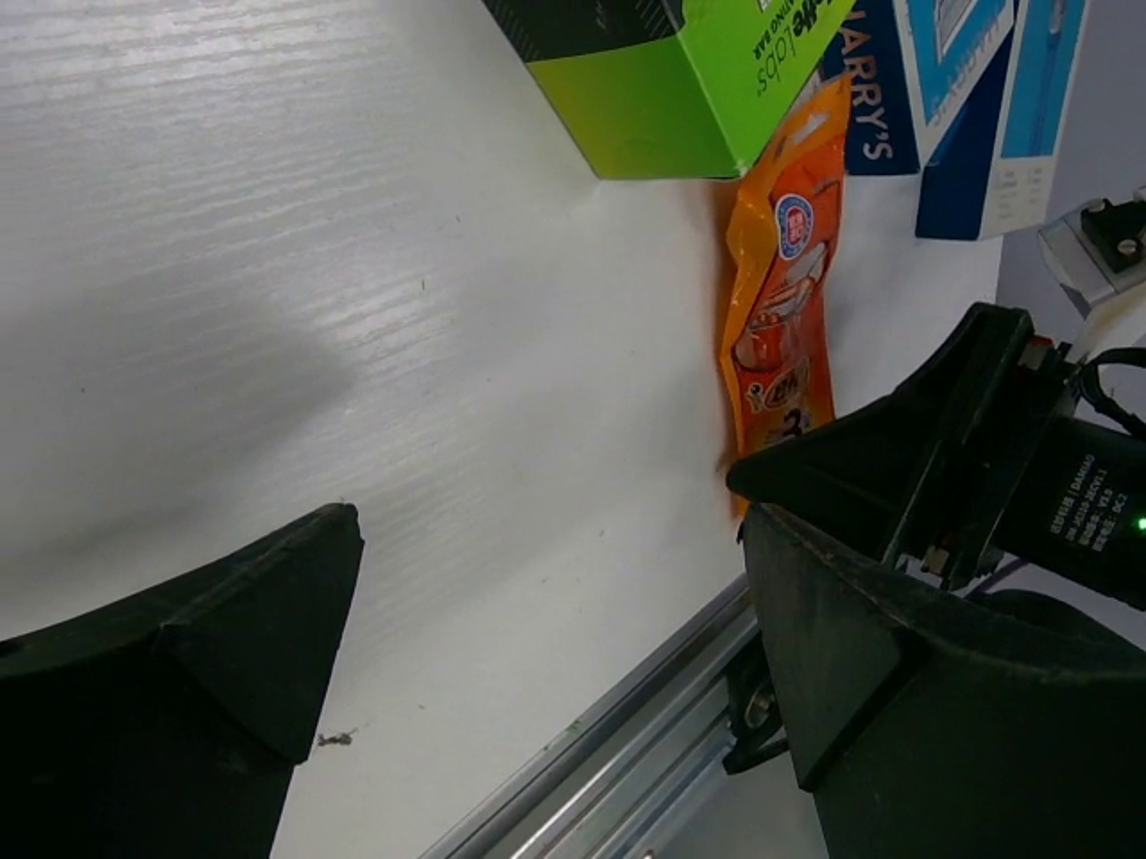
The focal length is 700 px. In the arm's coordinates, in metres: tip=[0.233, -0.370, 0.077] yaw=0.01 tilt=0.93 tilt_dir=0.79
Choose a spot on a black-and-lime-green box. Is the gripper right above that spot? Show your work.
Black-and-lime-green box: at (667, 88)
Spot straight below the gripper: (393, 448)
Gap right in the image ≈ 0.056 m
Gap up in the image ≈ 0.091 m
Image right, in the arm's axes = (cos(yaw), sin(yaw)) = (cos(0.01), sin(0.01)) = (1.000, 0.010)
Image up, in the arm's axes = (-sin(yaw), cos(yaw)) = (-0.010, 1.000)
Move = gap right × image right + gap up × image up = 0.056 × (1.000, 0.010) + 0.091 × (-0.010, 1.000) = (0.055, 0.092) m
New position = tip + move = (0.233, -0.370) + (0.055, 0.092) = (0.288, -0.278) m
Distance to move = √(0.055² + 0.092²) = 0.107 m
Lined up (within 0.02 m)? 0.107 ≥ 0.02, so no
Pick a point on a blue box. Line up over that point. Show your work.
Blue box: at (914, 54)
Spot straight below the gripper: (393, 448)
Gap right in the image ≈ 0.210 m
Gap up in the image ≈ 0.122 m
Image right, in the arm's axes = (cos(yaw), sin(yaw)) = (cos(0.01), sin(0.01)) = (1.000, 0.010)
Image up, in the arm's axes = (-sin(yaw), cos(yaw)) = (-0.010, 1.000)
Move = gap right × image right + gap up × image up = 0.210 × (1.000, 0.010) + 0.122 × (-0.010, 1.000) = (0.209, 0.124) m
New position = tip + move = (0.233, -0.370) + (0.209, 0.124) = (0.442, -0.246) m
Distance to move = √(0.209² + 0.124²) = 0.243 m
Lined up before moving (within 0.02 m)? 0.243 ≥ 0.02, so no
